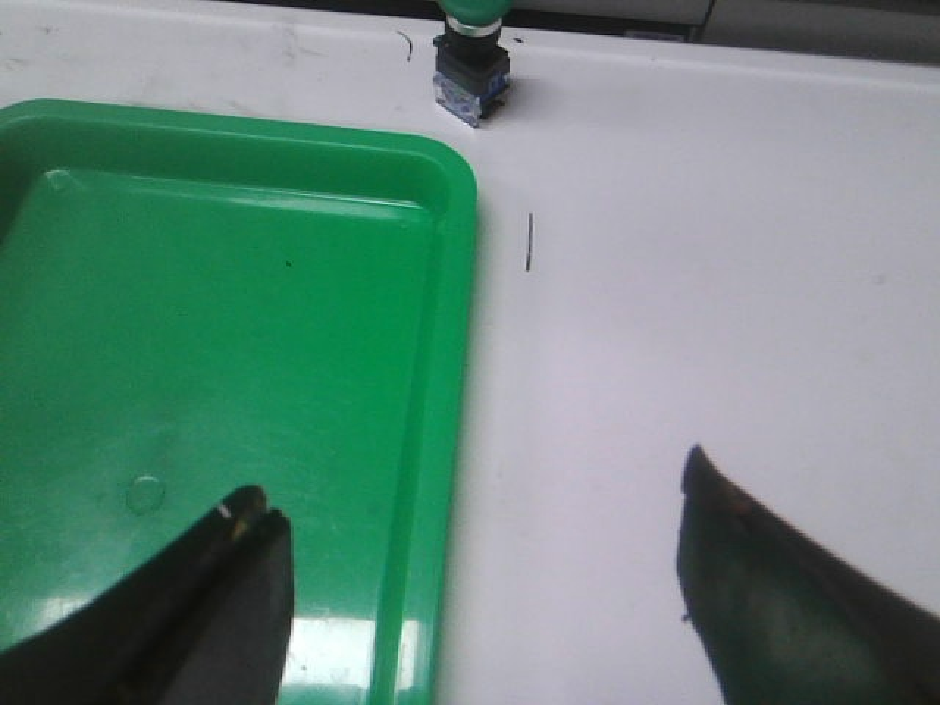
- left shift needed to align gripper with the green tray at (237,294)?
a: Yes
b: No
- a
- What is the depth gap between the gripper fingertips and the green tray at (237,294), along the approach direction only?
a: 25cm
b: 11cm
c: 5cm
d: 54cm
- a
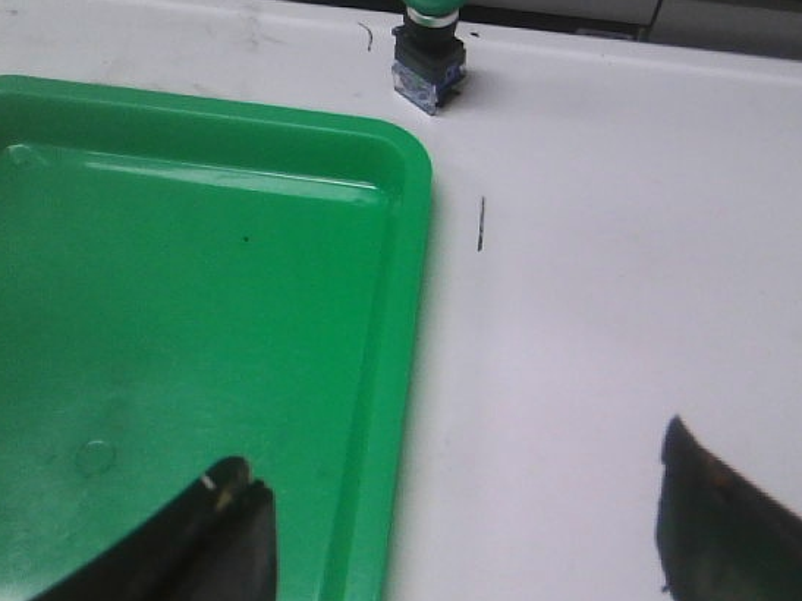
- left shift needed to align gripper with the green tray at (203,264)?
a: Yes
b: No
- a
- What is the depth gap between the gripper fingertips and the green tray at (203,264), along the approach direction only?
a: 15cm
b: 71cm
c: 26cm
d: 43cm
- c
